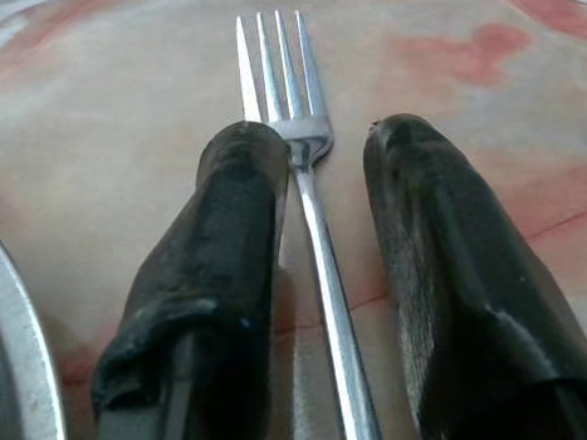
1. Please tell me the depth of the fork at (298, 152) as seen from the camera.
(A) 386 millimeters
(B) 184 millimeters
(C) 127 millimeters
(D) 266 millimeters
(C)
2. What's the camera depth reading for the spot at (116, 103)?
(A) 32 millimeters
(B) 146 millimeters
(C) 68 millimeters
(B)
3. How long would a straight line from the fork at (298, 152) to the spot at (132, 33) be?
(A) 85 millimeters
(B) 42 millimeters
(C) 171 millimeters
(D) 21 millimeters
(A)
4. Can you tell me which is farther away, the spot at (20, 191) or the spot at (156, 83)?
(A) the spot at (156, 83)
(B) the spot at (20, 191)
(A)
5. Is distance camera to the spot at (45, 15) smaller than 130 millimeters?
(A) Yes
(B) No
(B)
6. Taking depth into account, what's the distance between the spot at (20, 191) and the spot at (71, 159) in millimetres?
14 millimeters.
